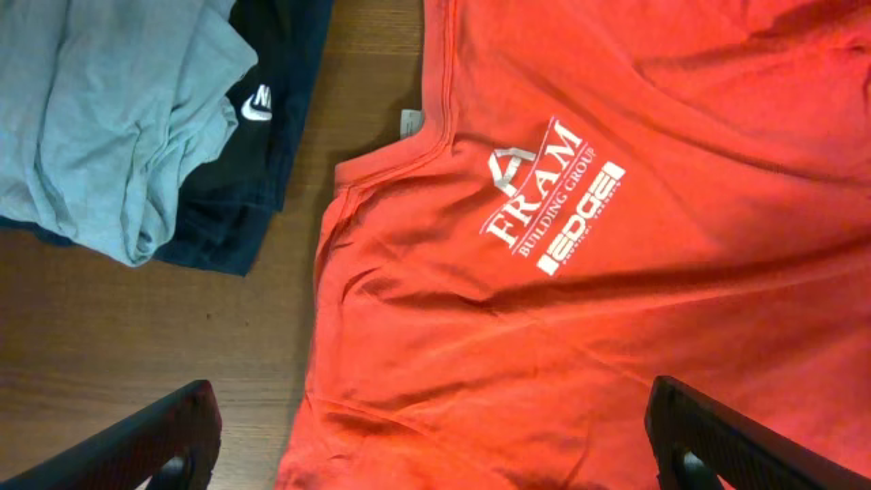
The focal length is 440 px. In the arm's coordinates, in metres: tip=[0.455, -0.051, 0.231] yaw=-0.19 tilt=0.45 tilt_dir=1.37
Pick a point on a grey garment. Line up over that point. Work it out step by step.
Grey garment: pixel (123, 68)
Where the gripper would land: (431, 290)
Error right in the picture ≈ -0.173 m
Error up in the picture ≈ 0.130 m
Picture right, in the arm's axes = (cos(yaw), sin(yaw)) = (cos(-0.19), sin(-0.19)) = (0.982, -0.189)
Picture up, in the arm's axes = (-sin(yaw), cos(yaw)) = (0.189, 0.982)
Move = error right * picture right + error up * picture up = -0.173 * (0.982, -0.189) + 0.130 * (0.189, 0.982) = (-0.145, 0.160) m
Goal = tip + move = (0.455, -0.051) + (-0.145, 0.160) = (0.310, 0.109) m
Length of the move = sqrt((-0.145)^2 + 0.160^2) = 0.216 m
Lined up before the move (within 0.02 m)? 0.216 >= 0.02, so no
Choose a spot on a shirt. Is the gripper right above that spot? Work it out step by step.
Shirt: pixel (603, 237)
Where the gripper would land: (431, 290)
Error right in the picture ≈ 0.129 m
Error up in the picture ≈ 0.041 m
Picture right, in the arm's axes = (cos(yaw), sin(yaw)) = (cos(-0.19), sin(-0.19)) = (0.982, -0.189)
Picture up, in the arm's axes = (-sin(yaw), cos(yaw)) = (0.189, 0.982)
Move = error right * picture right + error up * picture up = 0.129 * (0.982, -0.189) + 0.041 * (0.189, 0.982) = (0.134, 0.016) m
Goal = tip + move = (0.455, -0.051) + (0.134, 0.016) = (0.589, -0.035) m
Length of the move = sqrt(0.134^2 + 0.016^2) = 0.135 m
Lined up (within 0.02 m)? 0.135 >= 0.02, so no
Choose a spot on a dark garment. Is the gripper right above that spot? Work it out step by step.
Dark garment: pixel (232, 199)
Where the gripper would land: (431, 290)
Error right in the picture ≈ -0.136 m
Error up in the picture ≈ 0.063 m
Picture right, in the arm's axes = (cos(yaw), sin(yaw)) = (cos(-0.19), sin(-0.19)) = (0.982, -0.189)
Picture up, in the arm's axes = (-sin(yaw), cos(yaw)) = (0.189, 0.982)
Move = error right * picture right + error up * picture up = -0.136 * (0.982, -0.189) + 0.063 * (0.189, 0.982) = (-0.122, 0.088) m
Goal = tip + move = (0.455, -0.051) + (-0.122, 0.088) = (0.333, 0.037) m
Length of the move = sqrt((-0.122)^2 + 0.088^2) = 0.150 m
Lined up (within 0.02 m)? 0.150 >= 0.02, so no
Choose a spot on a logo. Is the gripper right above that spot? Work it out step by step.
Logo: pixel (259, 101)
Where the gripper would land: (431, 290)
Error right in the picture ≈ -0.114 m
Error up in the picture ≈ 0.126 m
Picture right, in the arm's axes = (cos(yaw), sin(yaw)) = (cos(-0.19), sin(-0.19)) = (0.982, -0.189)
Picture up, in the arm's axes = (-sin(yaw), cos(yaw)) = (0.189, 0.982)
Move = error right * picture right + error up * picture up = -0.114 * (0.982, -0.189) + 0.126 * (0.189, 0.982) = (-0.088, 0.145) m
Goal = tip + move = (0.455, -0.051) + (-0.088, 0.145) = (0.367, 0.094) m
Length of the move = sqrt((-0.088)^2 + 0.145^2) = 0.170 m
Lined up (within 0.02 m)? 0.170 >= 0.02, so no
